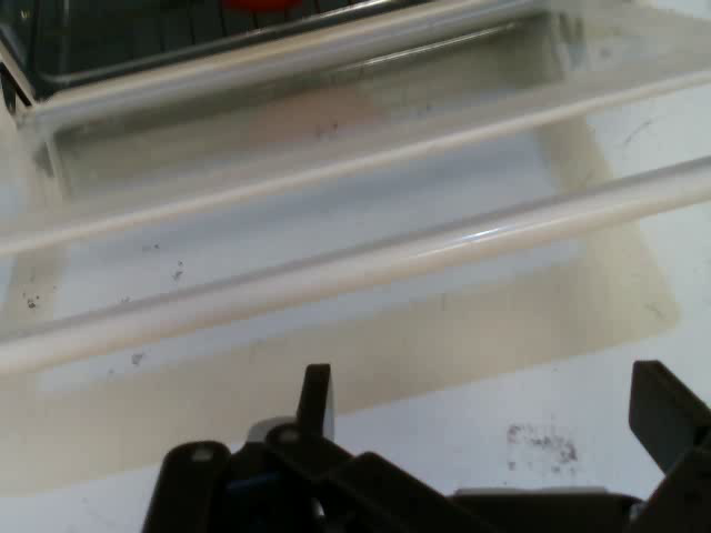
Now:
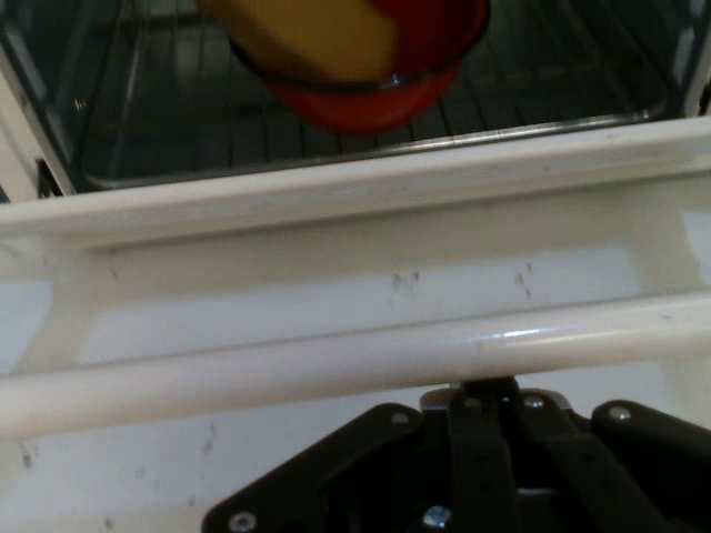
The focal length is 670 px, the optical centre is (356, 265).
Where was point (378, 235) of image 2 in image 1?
[302, 102]
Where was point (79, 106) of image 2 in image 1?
[25, 16]
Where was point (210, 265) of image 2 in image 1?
[161, 143]
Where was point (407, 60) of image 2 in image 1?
out of view
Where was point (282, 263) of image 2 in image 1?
[223, 134]
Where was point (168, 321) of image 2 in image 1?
[132, 192]
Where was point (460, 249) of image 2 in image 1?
[372, 104]
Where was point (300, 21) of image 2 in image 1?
out of view
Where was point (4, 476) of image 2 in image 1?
[18, 322]
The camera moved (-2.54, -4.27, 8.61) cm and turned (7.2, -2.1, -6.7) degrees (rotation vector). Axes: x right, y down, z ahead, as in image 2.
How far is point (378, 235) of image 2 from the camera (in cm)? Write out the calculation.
In image 1: (302, 102)
Lens distortion: small
Without the rotation = (302, 102) rotated by (-7.2, 2.1, 6.7) degrees = (342, 185)
Shift in y = 185 − 235 = -50 px
Pixels from centre = 185 − 265 = -80 px
Depth = (focal length × move down − pixels from centre × move ahead) / shift = (670 × (-4.27) − (-80) × 8.61) / (-50) = (-2860.9 − (-688.8)) / (-50) = -2172.1 / (-50) = 43.4 cm
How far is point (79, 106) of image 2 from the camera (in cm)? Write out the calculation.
In image 1: (25, 16)
Lens distortion: small
Without the rotation = (25, 16) rotated by (-7.2, 2.1, 6.7) degrees = (92, 78)
Shift in y = 78 − 106 = -28 px
Pixels from centre = 78 − 265 = -187 px
Depth = (focal length × move down − pixels from centre × move ahead) / shift = (670 × (-4.27) − (-187) × 8.61) / (-28) = (-2860.9 − (-1610.07)) / (-28) = -1250.83 / (-28) = 44.7 cm
